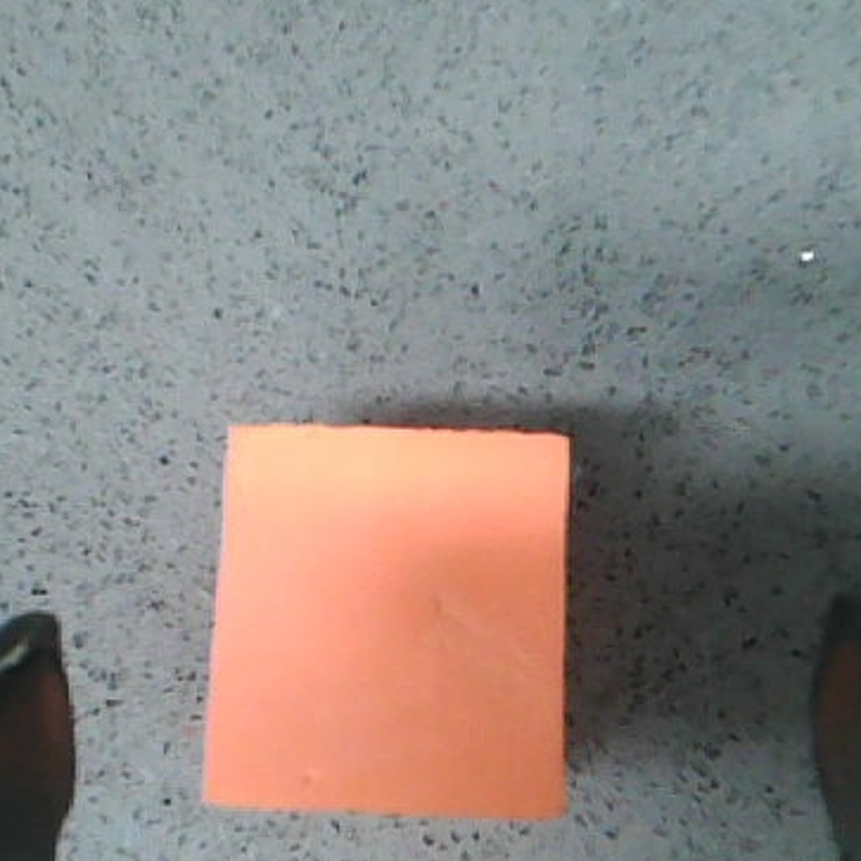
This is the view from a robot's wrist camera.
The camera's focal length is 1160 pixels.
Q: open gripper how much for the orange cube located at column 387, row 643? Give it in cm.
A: Just about 5.7 cm.
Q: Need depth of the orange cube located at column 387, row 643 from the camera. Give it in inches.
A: Roughly 7.6 in from the viewpoint.
